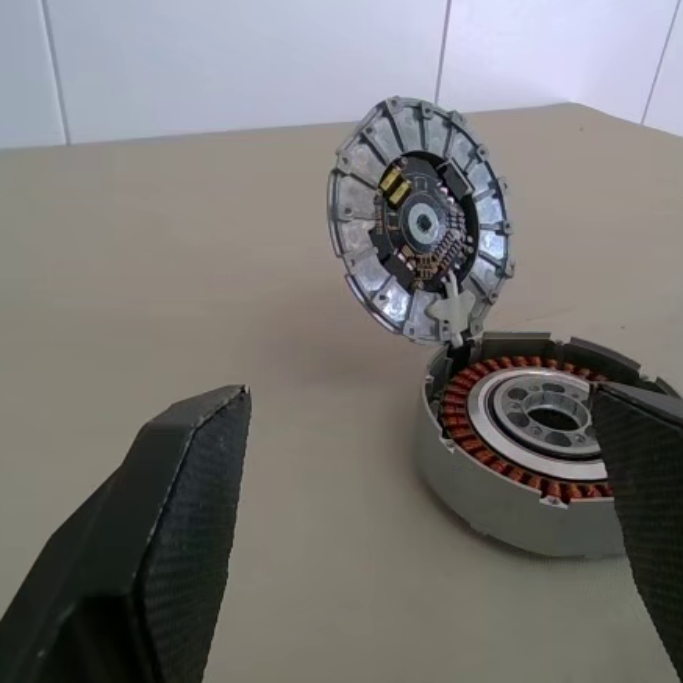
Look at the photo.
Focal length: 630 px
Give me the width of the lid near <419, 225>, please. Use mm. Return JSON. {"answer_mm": 74}
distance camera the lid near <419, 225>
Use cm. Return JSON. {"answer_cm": 24.5}
